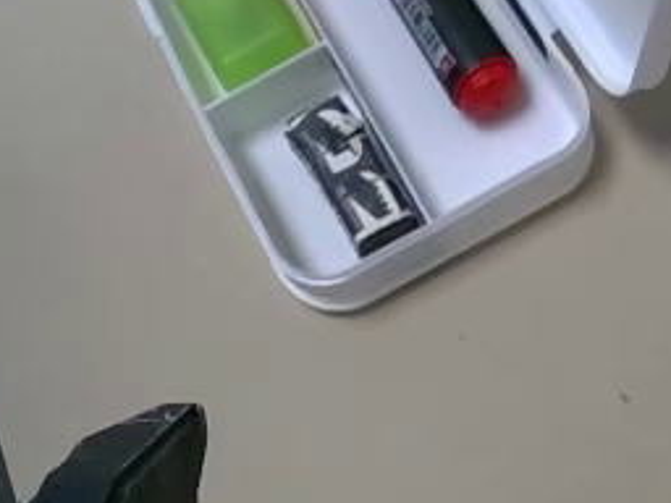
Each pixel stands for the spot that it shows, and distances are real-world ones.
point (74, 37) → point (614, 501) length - 8 inches
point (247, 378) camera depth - 10 inches
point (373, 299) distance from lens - 10 inches
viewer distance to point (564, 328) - 9 inches
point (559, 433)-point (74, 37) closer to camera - point (559, 433)
